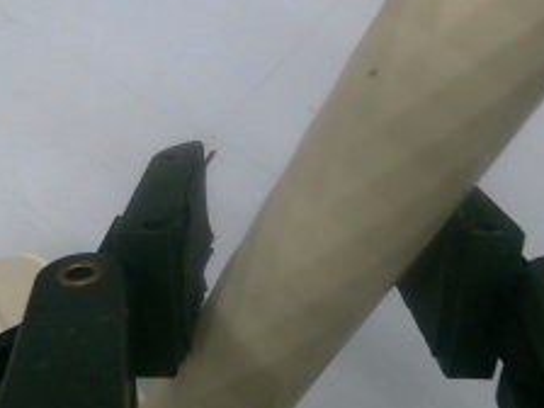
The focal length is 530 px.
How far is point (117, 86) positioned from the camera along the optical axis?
0.224 m

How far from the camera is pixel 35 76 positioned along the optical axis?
22.4 centimetres

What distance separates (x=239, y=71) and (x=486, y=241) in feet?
0.573

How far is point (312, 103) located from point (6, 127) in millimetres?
127

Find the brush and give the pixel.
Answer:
(418, 146)

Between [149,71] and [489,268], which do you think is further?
[149,71]

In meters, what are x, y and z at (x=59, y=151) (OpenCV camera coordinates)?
(-0.085, -0.021, 0.206)

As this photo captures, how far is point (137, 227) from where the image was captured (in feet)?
0.251

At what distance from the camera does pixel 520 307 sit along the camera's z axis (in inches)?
2.87

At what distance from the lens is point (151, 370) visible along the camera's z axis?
0.269ft

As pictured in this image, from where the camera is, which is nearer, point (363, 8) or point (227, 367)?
point (227, 367)

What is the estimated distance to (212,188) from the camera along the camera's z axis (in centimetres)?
20.2

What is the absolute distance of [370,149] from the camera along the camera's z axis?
69mm

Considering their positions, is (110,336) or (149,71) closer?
(110,336)

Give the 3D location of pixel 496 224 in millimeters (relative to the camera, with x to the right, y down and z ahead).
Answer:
(32, 3, 78)

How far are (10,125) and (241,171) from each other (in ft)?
0.320

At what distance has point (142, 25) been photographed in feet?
0.796

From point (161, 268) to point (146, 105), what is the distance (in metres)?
0.157
